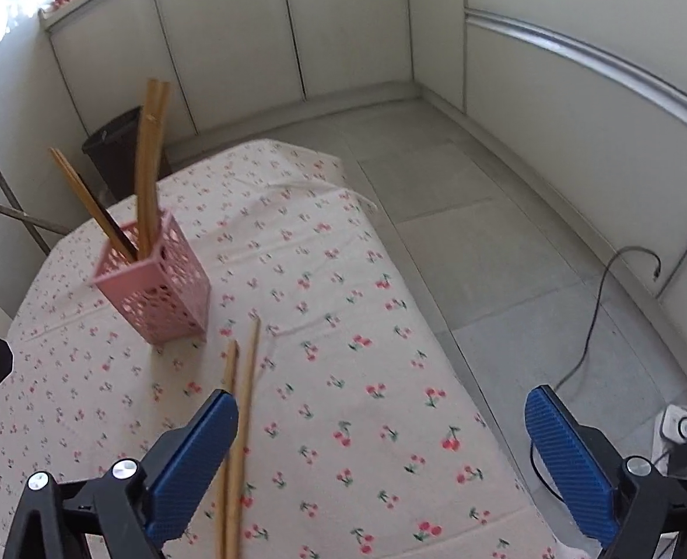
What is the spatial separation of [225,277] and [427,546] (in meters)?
0.31

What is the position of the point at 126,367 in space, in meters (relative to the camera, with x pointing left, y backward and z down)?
(0.225, -0.313, 0.086)

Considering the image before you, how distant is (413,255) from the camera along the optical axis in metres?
0.70

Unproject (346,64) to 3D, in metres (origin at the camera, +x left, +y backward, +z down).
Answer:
(0.007, -1.101, -0.753)

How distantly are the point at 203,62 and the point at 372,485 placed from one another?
1236mm

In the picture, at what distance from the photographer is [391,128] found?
1103 mm

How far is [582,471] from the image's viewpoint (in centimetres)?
6.3

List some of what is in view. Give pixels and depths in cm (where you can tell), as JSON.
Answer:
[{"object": "power strip", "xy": [680, 430]}, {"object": "loose chopsticks", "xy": [237, 461], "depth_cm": 23.5}, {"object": "black cable", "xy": [598, 305]}]

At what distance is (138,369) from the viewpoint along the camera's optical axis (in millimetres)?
309

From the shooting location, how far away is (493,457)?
207 millimetres

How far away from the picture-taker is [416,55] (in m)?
1.08

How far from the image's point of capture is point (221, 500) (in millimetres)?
214

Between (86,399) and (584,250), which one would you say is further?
(584,250)

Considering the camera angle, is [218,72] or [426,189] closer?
[426,189]

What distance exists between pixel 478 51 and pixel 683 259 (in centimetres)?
68.1

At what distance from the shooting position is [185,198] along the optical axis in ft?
1.60

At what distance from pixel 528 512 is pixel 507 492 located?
0.02 meters

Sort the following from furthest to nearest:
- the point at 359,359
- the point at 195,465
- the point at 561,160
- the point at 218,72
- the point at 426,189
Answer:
the point at 218,72 → the point at 426,189 → the point at 561,160 → the point at 359,359 → the point at 195,465
